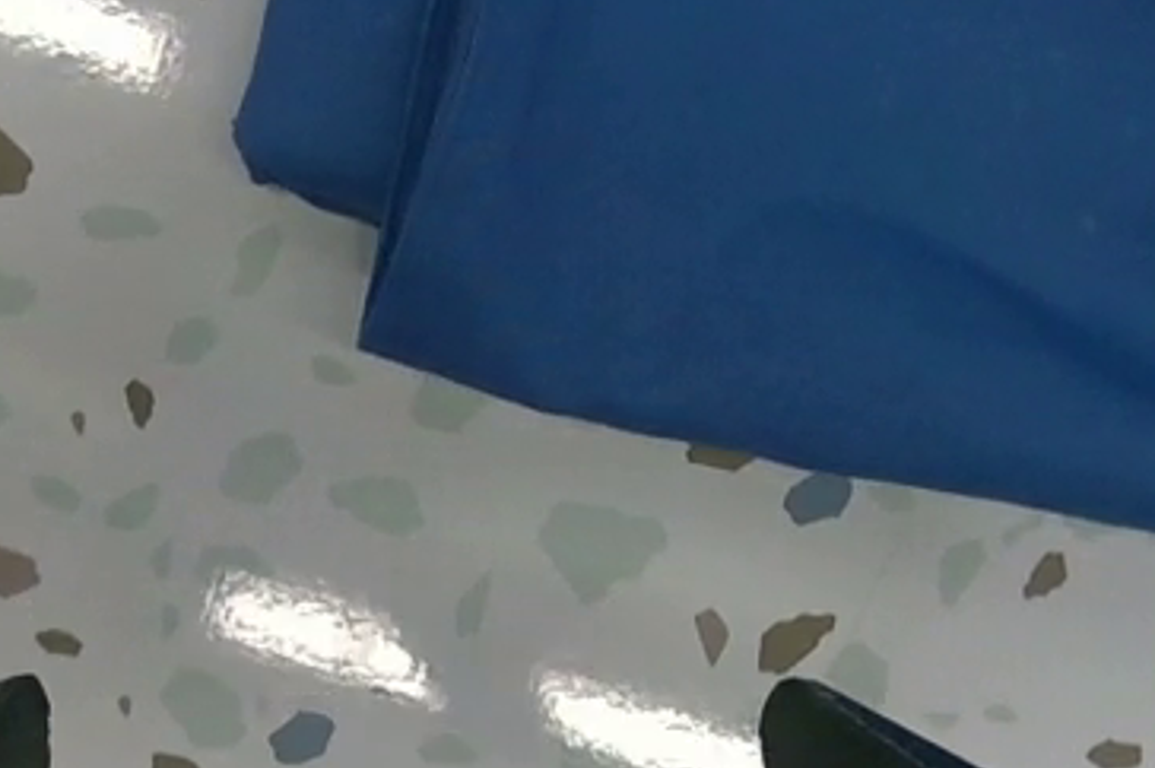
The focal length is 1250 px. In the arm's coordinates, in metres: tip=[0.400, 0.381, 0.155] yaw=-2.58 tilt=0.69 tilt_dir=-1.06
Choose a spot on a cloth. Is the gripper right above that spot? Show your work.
Cloth: at (921, 128)
Going straight down, the gripper lands at: (386, 526)
Gap right in the picture ≈ 0.096 m
Gap up in the picture ≈ 0.079 m
Picture right, in the arm's axes = (cos(yaw), sin(yaw)) = (cos(-2.58), sin(-2.58)) = (-0.846, -0.533)
Picture up, in the arm's axes = (-sin(yaw), cos(yaw)) = (0.533, -0.846)
Move = gap right × picture right + gap up × picture up = 0.096 × (-0.846, -0.533) + 0.079 × (0.533, -0.846) = (-0.039, -0.118) m
Goal = tip + move = (0.400, 0.381) + (-0.039, -0.118) = (0.361, 0.263) m
Distance to move = √((-0.039)² + (-0.118)²) = 0.124 m
Lined up (within 0.02 m)? 0.124 ≥ 0.02, so no
